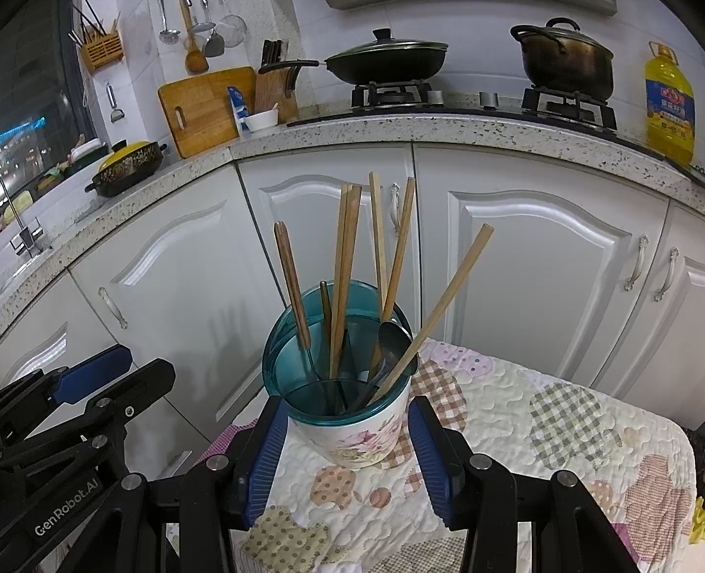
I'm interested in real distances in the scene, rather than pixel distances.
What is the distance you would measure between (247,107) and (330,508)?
114.2 centimetres

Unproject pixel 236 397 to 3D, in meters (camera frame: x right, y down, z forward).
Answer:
(-0.357, 0.333, 0.831)

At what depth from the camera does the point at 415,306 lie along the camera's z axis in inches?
26.44

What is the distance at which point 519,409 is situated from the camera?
0.899ft

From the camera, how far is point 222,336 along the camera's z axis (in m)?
0.753

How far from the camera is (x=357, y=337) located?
0.273m

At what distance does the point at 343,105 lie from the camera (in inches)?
39.50

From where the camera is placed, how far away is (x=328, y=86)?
982 mm

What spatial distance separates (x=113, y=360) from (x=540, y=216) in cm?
54.3

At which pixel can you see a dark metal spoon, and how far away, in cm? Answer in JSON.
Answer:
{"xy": [390, 343], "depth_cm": 19.5}

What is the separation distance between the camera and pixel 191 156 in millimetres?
778

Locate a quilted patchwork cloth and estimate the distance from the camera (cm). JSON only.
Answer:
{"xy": [512, 446], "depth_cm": 24.3}

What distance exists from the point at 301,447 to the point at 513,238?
1.474ft

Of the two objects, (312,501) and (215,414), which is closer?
(312,501)

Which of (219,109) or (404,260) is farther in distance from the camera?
(219,109)

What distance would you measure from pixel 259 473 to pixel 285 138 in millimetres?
595

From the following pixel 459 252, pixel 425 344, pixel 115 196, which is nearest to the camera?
pixel 425 344

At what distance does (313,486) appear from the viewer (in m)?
0.244

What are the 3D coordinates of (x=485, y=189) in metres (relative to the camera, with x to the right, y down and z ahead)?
(0.212, -0.162, 0.437)
